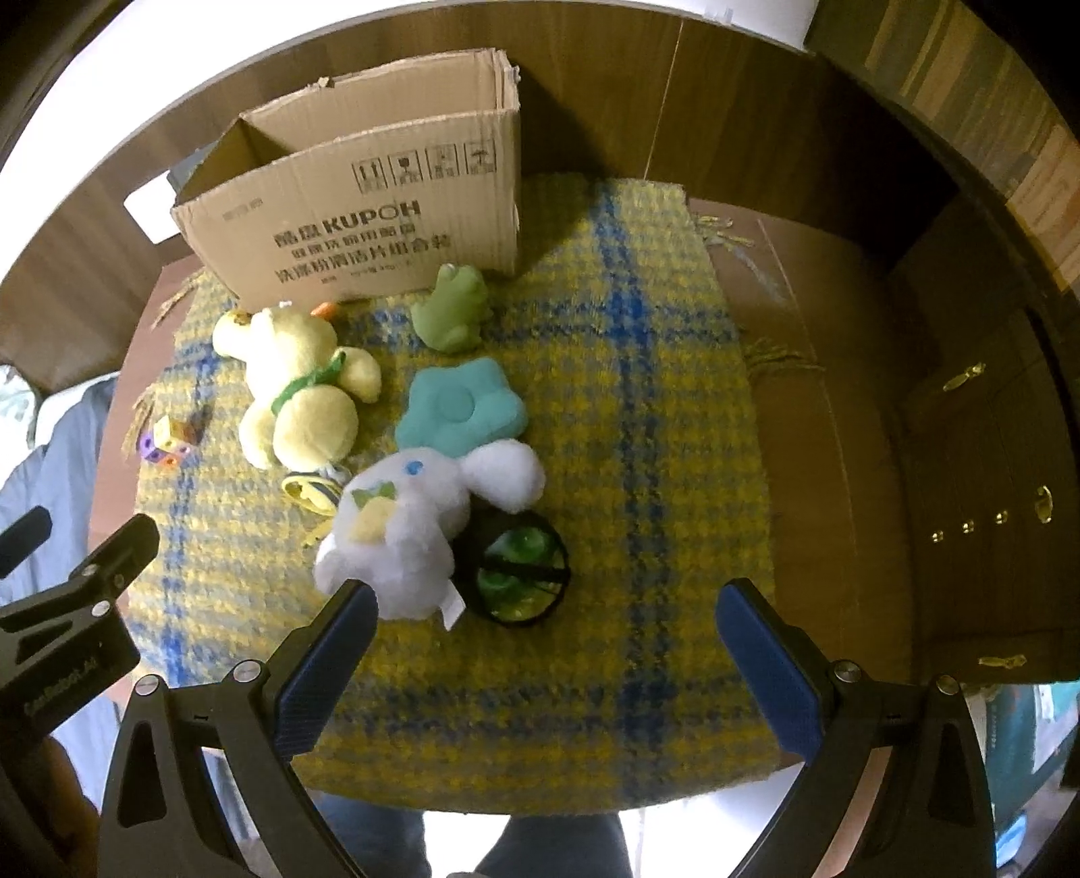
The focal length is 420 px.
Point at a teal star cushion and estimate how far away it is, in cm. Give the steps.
Location: (466, 406)
Endpoints: (401, 420), (520, 398)
Apparent size = √((520 - 401)² + (420 - 398)²) = 121 px
Physical size ≈ 7.3 cm
Distance = focal length × physical size / apparent size = 420 × 7.3 / 121 = 25.3 cm
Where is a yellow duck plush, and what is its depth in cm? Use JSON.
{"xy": [302, 422], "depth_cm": 21.3}
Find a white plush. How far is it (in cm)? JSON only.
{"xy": [391, 544], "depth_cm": 16.3}
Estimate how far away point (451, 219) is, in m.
0.22
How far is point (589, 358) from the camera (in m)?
0.27
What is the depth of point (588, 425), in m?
0.26
